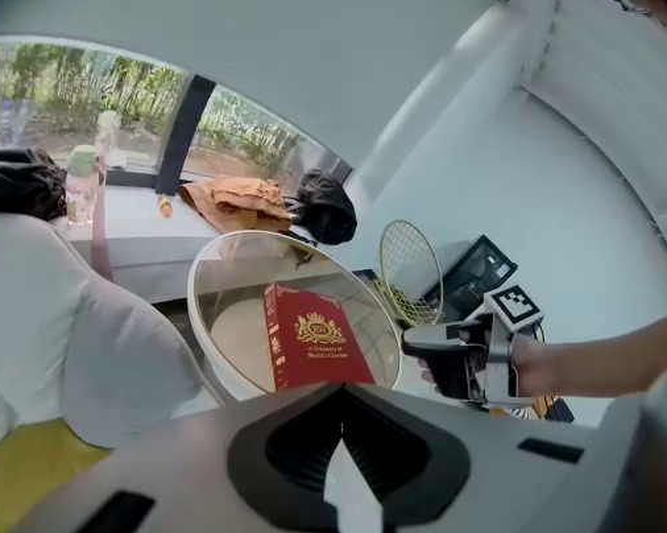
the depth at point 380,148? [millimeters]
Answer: 1097 millimeters.
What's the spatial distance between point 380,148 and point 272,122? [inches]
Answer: 24.2 inches.
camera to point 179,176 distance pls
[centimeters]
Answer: 57.0 centimeters.
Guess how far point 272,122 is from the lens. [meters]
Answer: 0.879 meters.
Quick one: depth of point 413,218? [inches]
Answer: 74.4 inches.
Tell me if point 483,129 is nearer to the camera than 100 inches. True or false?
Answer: True.
